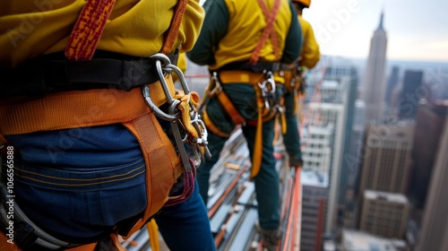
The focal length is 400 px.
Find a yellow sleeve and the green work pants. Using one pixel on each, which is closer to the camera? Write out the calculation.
Yellow sleeve: at (308, 46), depth ≈ 301.8 cm
Green work pants: at (268, 159), depth ≈ 223.3 cm
Comparison: 223.3 < 301.8
Answer: green work pants
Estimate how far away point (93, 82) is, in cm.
118.8
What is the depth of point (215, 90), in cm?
217.2
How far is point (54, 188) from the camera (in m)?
1.167
